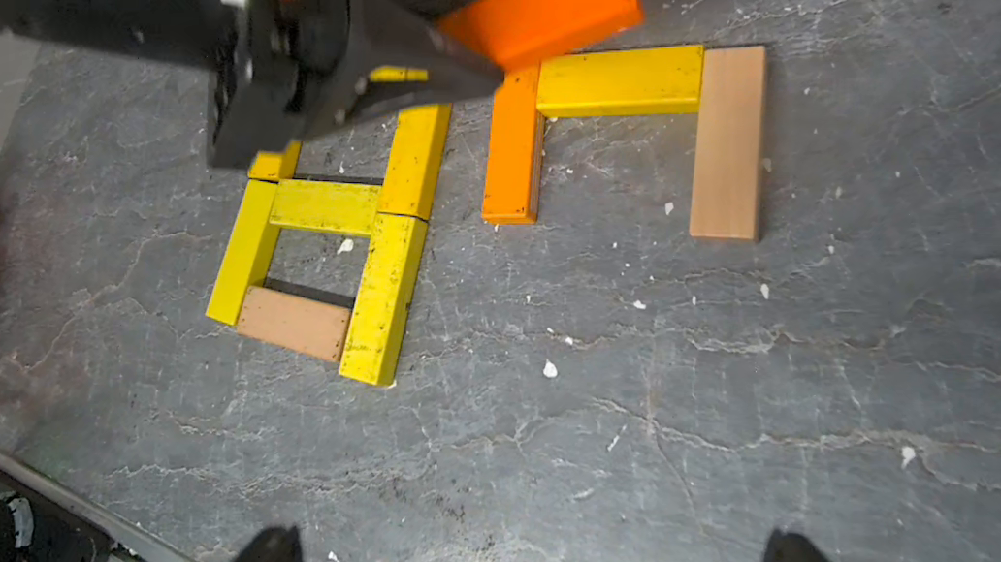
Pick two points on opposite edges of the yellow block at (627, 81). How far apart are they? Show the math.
Real span ≈ 8.8 cm
Edge pixels: (539, 84), (701, 79)
Span in the image = √((701 - 539)² + (84 - 79)²) = 162 px
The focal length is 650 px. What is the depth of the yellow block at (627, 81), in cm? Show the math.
Distance = focal length · real span / span in the image = 650 · 8.8 / 162 = 35.3 cm
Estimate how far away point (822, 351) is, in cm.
28.0
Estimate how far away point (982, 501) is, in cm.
24.3
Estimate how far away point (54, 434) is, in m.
0.488
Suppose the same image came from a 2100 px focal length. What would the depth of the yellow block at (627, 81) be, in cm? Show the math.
Distance = focal length · real span / span in the image = 2100 · 8.8 / 162 = 114.1 cm
